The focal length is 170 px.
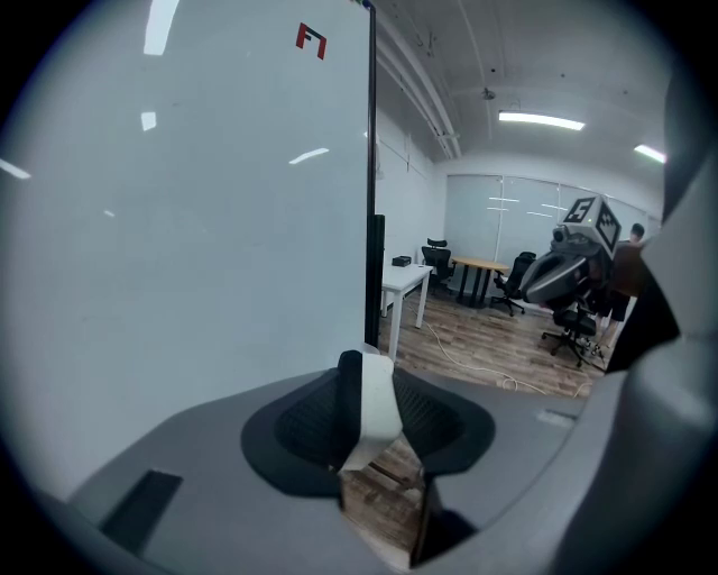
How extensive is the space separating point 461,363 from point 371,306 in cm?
164.1

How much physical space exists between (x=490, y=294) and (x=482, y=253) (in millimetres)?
837

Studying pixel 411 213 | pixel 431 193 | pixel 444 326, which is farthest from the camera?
pixel 431 193

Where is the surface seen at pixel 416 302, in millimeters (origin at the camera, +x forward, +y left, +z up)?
(2747, -922, -262)

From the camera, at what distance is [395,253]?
7.456ft

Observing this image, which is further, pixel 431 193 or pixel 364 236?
pixel 431 193

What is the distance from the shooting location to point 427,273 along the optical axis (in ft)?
5.726

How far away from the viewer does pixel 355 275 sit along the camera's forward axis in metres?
0.277

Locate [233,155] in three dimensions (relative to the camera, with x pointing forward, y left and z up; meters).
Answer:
(0.100, 0.107, 0.111)

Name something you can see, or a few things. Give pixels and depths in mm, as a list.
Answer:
- eraser [377, 405]: 87 mm

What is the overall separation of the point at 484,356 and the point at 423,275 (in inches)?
43.46

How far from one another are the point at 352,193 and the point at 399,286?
103.7 cm

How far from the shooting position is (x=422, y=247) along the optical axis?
296.3cm

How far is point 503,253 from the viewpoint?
2691 millimetres

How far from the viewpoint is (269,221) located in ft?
0.478

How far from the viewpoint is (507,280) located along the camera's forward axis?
2.313 m

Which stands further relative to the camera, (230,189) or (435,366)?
(435,366)

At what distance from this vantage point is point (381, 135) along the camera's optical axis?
1581mm
